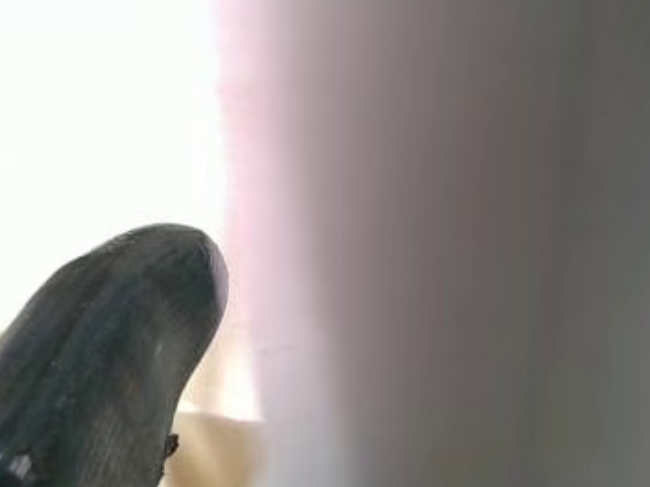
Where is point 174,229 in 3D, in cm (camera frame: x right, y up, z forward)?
(-1.7, 0.2, 8.7)

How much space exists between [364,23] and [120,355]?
37mm

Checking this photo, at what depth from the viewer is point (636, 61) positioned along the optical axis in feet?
0.15

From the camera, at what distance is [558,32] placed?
47mm

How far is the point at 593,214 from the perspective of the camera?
0.164ft

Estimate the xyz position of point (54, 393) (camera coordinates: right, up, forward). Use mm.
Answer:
(-22, -12, 63)

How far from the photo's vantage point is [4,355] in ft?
0.22

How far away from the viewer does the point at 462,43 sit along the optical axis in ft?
0.17

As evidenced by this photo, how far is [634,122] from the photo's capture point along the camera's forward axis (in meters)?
0.05

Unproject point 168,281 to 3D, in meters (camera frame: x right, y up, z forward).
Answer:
(-0.016, -0.004, 0.077)

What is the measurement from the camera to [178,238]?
0.278 ft

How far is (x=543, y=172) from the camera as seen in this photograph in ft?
0.16

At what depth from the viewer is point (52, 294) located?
0.07m
